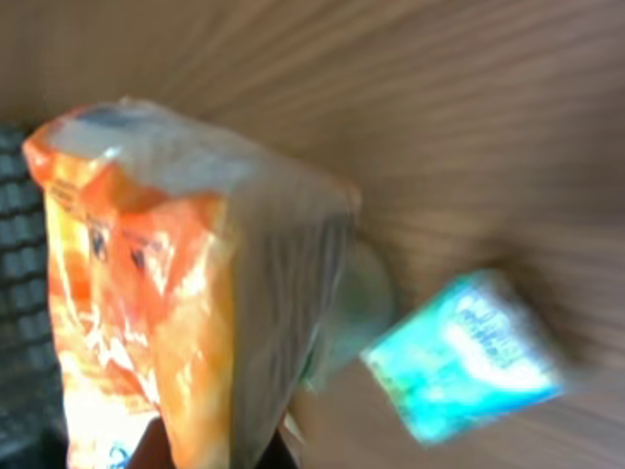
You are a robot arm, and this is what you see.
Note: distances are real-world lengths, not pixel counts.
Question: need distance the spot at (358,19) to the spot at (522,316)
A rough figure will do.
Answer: Roughly 15 cm.

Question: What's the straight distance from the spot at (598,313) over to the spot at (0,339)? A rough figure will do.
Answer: Roughly 56 cm.

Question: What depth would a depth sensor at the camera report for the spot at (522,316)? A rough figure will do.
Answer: Roughly 22 cm.

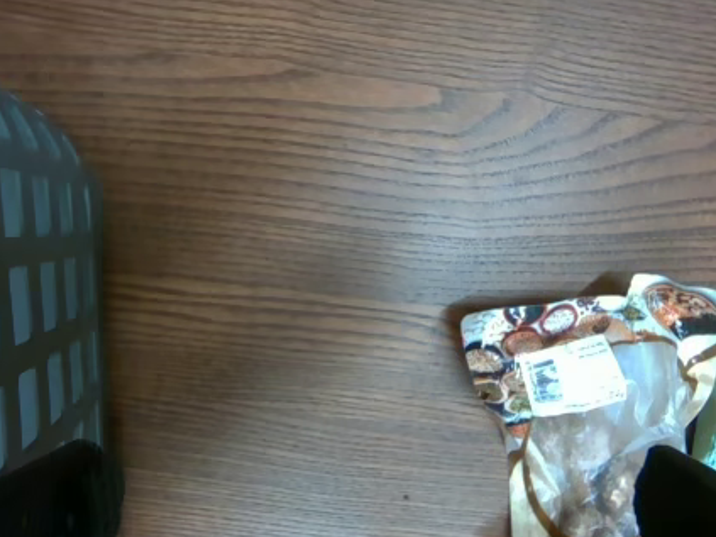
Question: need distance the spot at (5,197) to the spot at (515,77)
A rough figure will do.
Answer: Roughly 26 cm.

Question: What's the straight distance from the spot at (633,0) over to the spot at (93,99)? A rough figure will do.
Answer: Roughly 31 cm.

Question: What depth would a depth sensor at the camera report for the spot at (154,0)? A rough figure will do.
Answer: Roughly 30 cm.

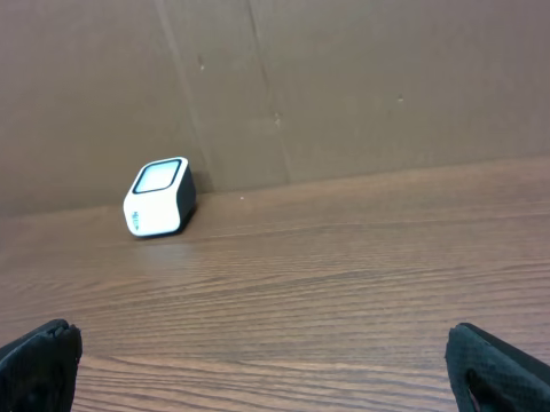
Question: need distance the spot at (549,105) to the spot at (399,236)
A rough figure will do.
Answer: Roughly 31 cm.

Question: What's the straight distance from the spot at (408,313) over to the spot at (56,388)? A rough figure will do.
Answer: Roughly 31 cm.

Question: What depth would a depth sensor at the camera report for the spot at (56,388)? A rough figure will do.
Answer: Roughly 8 cm.

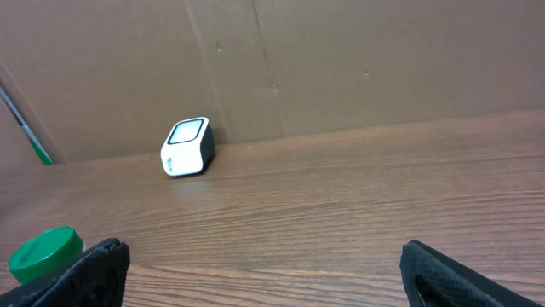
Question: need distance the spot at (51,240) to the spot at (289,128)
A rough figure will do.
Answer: Roughly 48 cm.

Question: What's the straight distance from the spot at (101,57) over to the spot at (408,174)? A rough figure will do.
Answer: Roughly 74 cm.

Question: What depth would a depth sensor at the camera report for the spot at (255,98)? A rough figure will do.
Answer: Roughly 64 cm.

